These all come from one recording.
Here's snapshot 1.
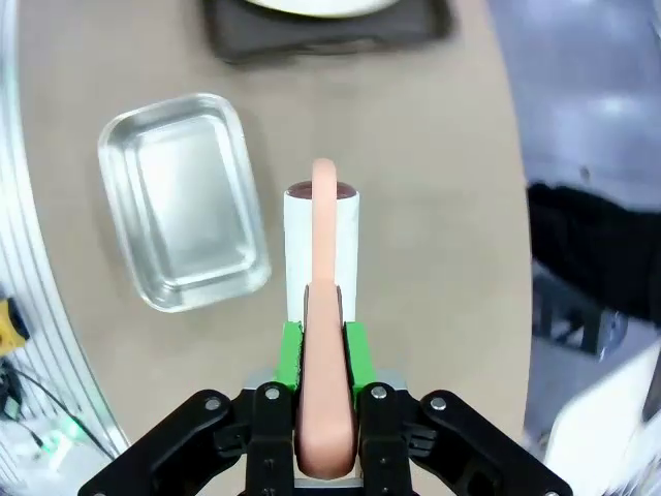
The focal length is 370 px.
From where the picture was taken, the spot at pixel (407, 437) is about 98 millimetres away.
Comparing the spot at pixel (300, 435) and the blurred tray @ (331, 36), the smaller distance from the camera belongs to the spot at pixel (300, 435).
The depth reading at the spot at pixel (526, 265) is 474 millimetres.
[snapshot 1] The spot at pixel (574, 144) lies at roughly 1313 millimetres from the camera.
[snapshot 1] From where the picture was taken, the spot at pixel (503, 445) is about 83 millimetres away.
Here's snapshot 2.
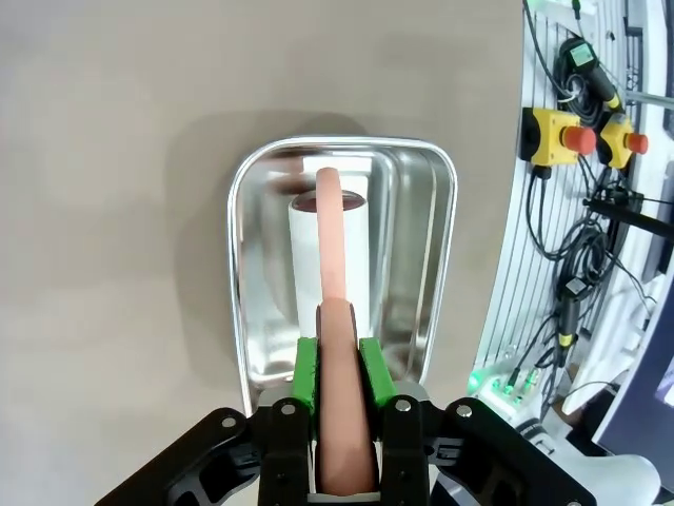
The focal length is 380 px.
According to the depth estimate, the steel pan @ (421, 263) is 239 millimetres from the camera.
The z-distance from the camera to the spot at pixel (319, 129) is 219 millimetres.
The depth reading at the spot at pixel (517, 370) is 613 millimetres.
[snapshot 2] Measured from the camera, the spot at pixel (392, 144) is 181 millimetres away.
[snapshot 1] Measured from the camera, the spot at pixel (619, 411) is 689 millimetres away.
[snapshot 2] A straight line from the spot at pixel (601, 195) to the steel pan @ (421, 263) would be 614 millimetres long.
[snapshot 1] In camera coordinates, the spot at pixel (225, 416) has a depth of 94 millimetres.
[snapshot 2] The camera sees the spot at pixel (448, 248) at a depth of 219 millimetres.
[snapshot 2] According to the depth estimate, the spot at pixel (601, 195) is 618 millimetres from the camera.
